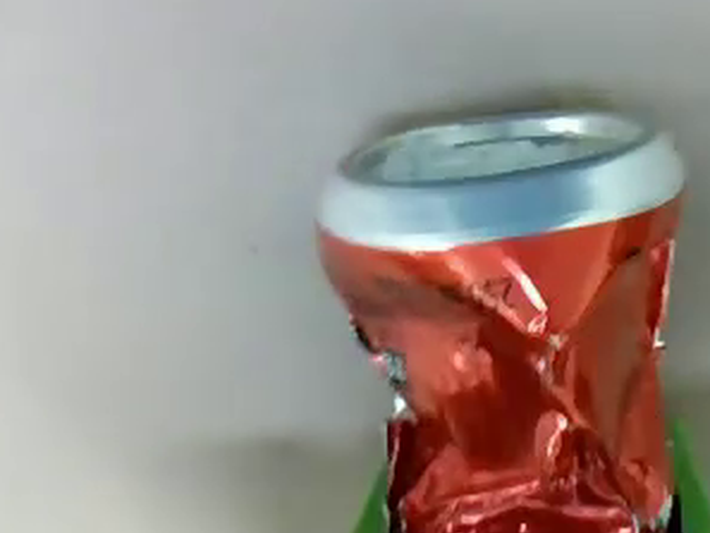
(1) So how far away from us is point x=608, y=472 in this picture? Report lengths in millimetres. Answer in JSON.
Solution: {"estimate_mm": 106}
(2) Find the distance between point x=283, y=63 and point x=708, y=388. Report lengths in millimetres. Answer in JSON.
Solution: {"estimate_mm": 94}
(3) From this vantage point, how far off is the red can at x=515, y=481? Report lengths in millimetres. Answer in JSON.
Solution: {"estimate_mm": 108}
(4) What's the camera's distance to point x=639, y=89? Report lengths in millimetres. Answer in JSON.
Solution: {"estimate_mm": 136}
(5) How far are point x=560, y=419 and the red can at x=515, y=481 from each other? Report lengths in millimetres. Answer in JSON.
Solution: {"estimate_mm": 10}
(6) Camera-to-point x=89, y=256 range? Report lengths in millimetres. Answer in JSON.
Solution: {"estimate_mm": 156}
